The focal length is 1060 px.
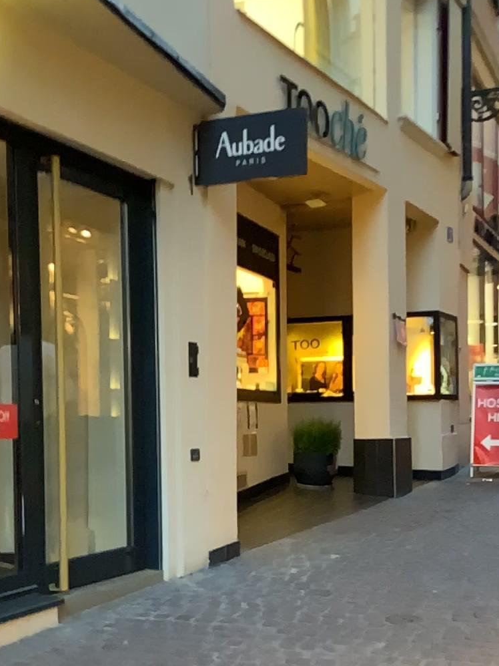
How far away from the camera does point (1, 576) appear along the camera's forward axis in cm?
497

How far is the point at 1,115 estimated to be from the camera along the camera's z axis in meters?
4.83

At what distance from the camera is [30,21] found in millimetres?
5001

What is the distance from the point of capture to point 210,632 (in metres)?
4.83

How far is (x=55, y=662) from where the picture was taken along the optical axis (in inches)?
172
